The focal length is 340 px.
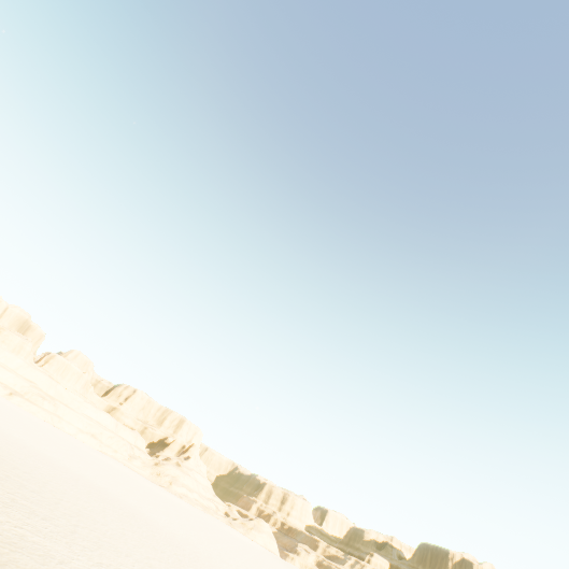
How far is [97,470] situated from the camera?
40.2 m

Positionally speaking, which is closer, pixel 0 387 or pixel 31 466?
pixel 31 466

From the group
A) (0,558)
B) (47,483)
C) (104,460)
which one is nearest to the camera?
(0,558)

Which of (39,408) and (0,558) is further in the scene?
(39,408)

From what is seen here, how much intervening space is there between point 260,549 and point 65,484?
6805 cm

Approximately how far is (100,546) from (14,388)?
263 ft

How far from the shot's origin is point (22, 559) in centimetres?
844

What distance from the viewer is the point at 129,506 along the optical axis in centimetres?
2741

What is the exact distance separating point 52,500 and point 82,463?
2834cm

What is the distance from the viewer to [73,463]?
3408cm

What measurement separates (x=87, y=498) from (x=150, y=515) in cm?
1038

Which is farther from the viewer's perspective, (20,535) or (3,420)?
(3,420)

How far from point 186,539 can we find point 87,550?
1938cm

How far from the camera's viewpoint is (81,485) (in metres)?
23.8

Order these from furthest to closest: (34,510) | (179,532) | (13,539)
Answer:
(179,532), (34,510), (13,539)

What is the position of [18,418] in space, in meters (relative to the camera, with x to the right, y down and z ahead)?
(-36.86, 18.73, 47.52)

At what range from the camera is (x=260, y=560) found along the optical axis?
157 ft

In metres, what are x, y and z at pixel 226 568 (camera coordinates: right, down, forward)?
(-4.23, 20.67, 24.74)

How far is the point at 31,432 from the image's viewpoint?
39192mm

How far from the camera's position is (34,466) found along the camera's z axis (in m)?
21.0

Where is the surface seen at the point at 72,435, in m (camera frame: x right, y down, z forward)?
(-48.40, 34.51, 78.18)

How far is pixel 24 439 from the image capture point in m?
30.2

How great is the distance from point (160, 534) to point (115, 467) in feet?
165
